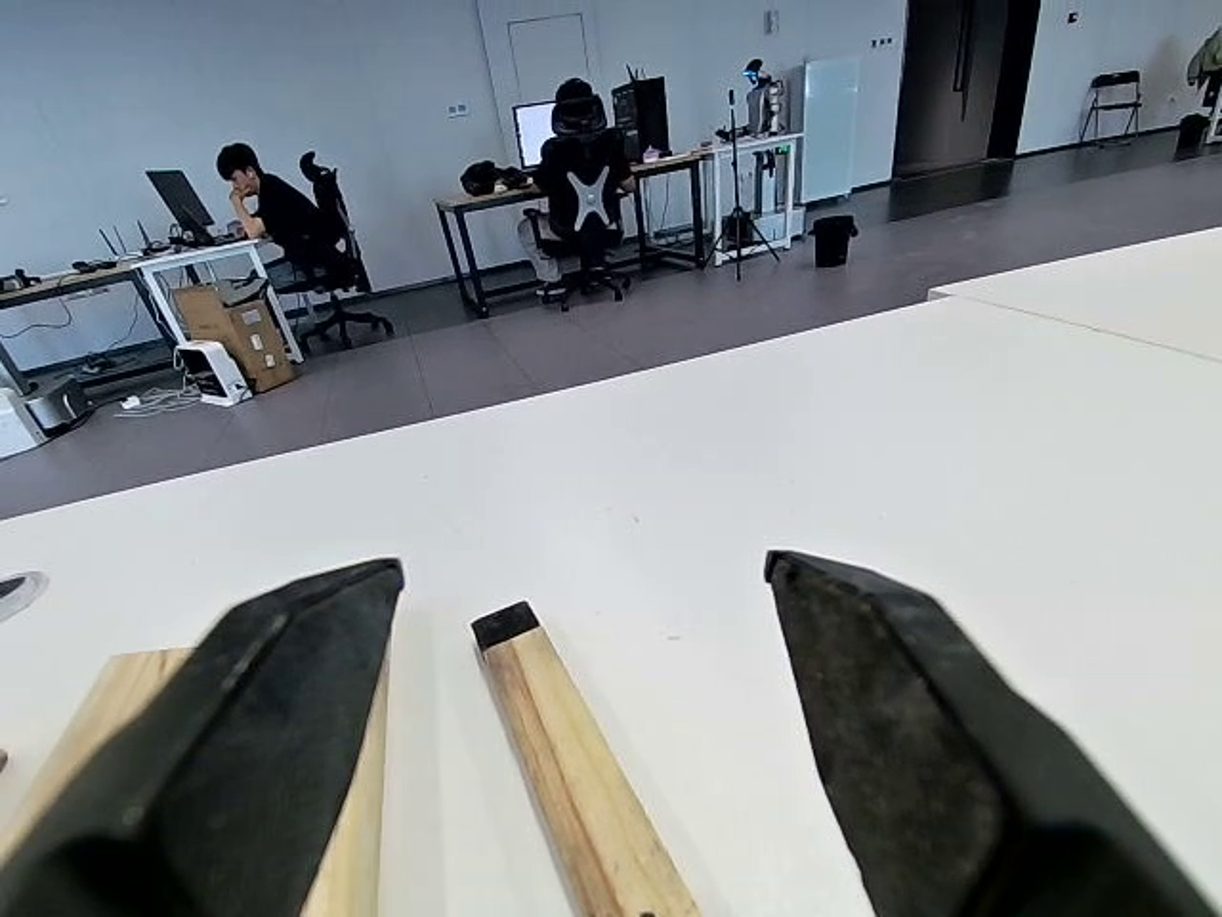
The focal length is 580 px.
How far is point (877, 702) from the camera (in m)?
0.066
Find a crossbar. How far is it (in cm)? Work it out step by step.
Pixel: (564, 767)
Endpoints: (535, 798), (614, 754)
Apparent span = sqrt((614 - 535)^2 + (798 - 754)^2) = 90 px
True span ≈ 2.5 cm
Distance from the camera = focal length * true span / apparent span = 580 * 2.5 / 90 = 16.1 cm
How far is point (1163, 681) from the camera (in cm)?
17.7
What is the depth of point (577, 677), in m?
0.208
